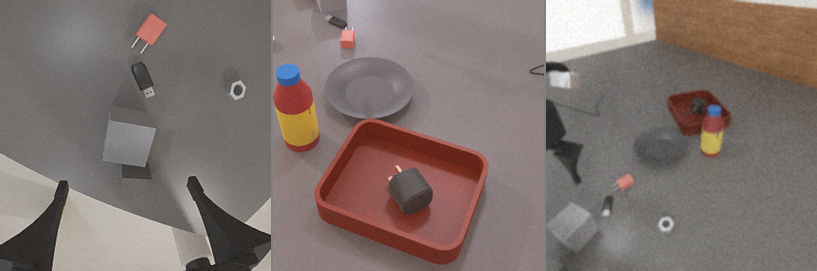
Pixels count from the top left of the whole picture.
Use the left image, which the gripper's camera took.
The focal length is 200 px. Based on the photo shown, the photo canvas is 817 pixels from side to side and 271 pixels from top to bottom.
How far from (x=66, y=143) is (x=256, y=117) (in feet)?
1.003

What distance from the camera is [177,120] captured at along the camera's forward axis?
10.79 inches

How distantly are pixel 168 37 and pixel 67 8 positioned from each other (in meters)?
0.130

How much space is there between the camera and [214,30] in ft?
0.730

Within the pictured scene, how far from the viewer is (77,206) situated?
56.02 inches

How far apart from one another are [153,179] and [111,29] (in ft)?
0.762

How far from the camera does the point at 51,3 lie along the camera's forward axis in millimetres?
189

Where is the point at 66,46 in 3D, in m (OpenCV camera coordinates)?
(-0.084, -0.112, 0.216)

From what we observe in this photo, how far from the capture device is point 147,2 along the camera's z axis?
0.202m

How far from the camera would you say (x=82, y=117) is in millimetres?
259

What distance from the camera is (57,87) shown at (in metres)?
0.238

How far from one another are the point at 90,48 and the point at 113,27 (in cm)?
3.8

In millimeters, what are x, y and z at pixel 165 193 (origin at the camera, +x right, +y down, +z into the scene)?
(54, 100, 332)

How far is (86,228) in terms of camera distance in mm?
1550

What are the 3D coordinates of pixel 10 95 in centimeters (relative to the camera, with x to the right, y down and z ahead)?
(-17.4, -5.7, 23.3)

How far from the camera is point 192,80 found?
25.1cm
